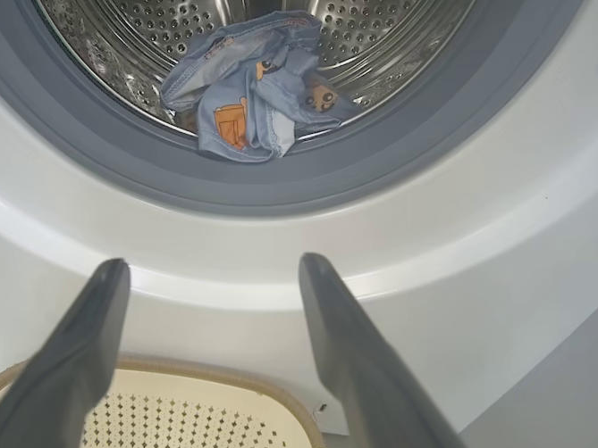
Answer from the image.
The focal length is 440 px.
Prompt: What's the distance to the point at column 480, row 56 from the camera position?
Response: 230 millimeters

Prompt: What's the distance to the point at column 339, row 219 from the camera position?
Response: 297 millimeters

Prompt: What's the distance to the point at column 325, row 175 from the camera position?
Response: 273 millimeters

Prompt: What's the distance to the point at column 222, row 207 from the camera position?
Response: 288 millimeters

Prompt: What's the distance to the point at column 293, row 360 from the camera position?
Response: 383 millimeters

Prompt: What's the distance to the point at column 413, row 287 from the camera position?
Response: 318 millimeters

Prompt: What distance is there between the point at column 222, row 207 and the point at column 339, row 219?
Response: 77 millimeters

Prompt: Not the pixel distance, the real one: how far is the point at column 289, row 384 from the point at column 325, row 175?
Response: 224 millimeters

